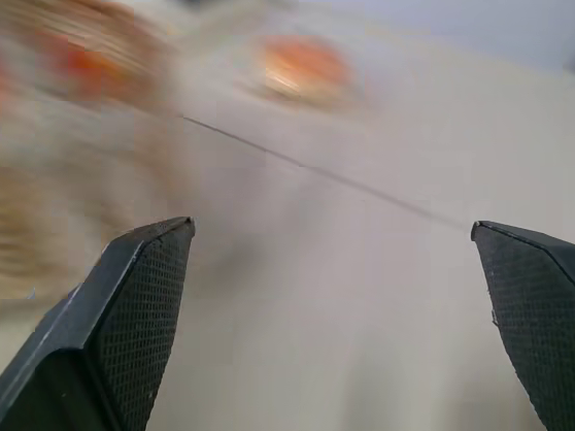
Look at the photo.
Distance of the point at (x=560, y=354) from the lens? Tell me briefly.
I'd say 67 mm.
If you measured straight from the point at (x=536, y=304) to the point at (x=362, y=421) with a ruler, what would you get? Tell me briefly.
Around 130 mm, point to point.
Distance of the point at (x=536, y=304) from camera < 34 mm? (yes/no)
no
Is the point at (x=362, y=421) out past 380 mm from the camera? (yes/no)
no
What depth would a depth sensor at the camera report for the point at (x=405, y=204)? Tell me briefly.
309 mm or so.
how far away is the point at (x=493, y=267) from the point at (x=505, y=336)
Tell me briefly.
Just about 15 mm.
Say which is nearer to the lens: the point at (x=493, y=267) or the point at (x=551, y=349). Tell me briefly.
The point at (x=551, y=349).
